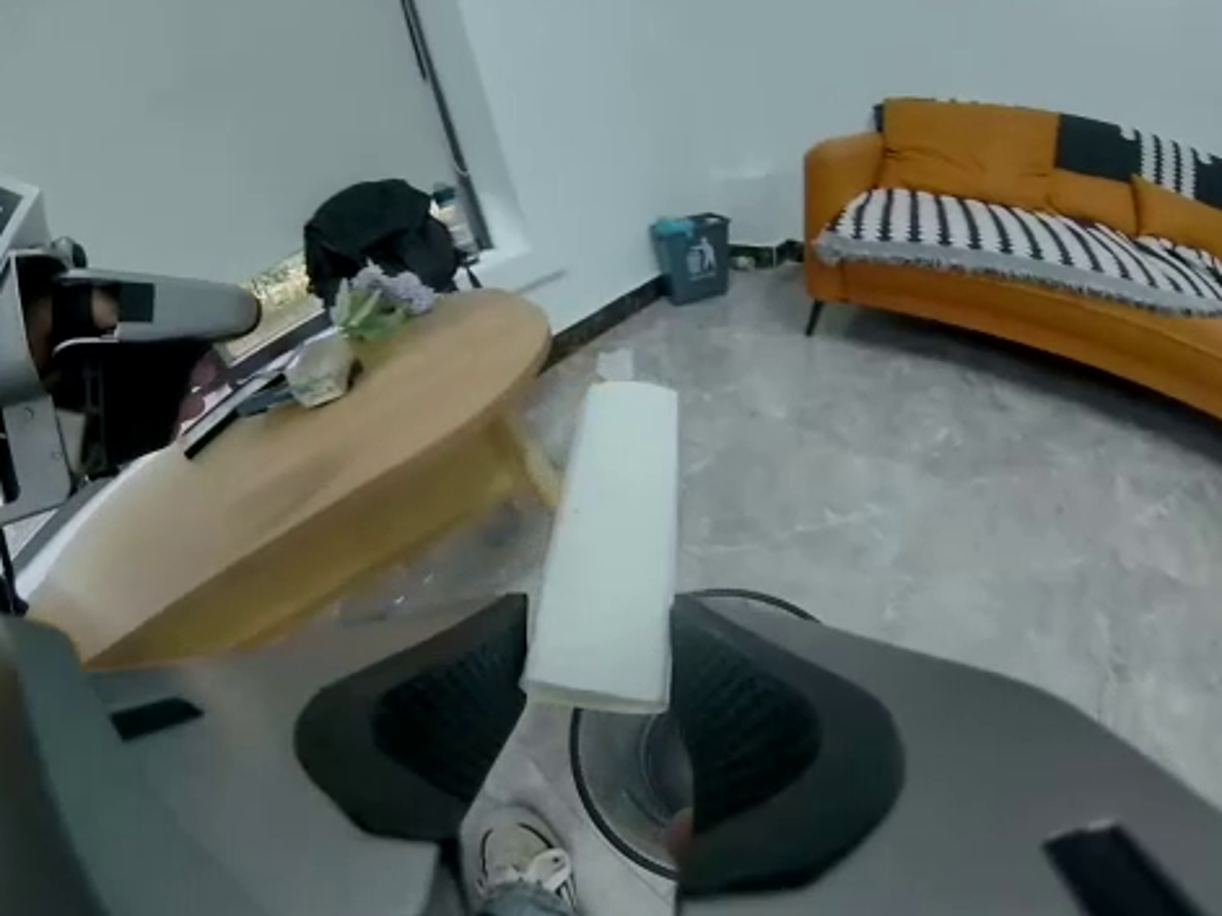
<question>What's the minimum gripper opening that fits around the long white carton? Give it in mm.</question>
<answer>33 millimetres</answer>
